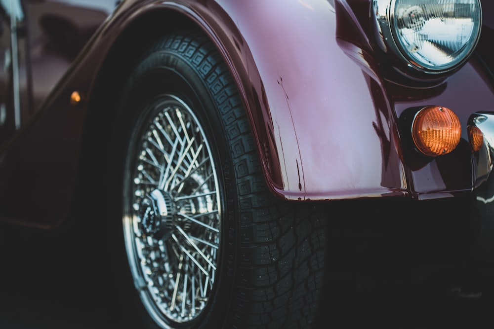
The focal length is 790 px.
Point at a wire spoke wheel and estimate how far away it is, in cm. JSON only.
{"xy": [172, 211], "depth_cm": 138.1}
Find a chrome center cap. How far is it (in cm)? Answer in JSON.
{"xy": [157, 214], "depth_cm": 139.0}
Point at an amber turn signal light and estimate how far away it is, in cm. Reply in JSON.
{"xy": [435, 130], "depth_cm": 113.4}
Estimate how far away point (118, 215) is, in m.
1.564
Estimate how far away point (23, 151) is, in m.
1.807
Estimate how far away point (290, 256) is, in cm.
119.9
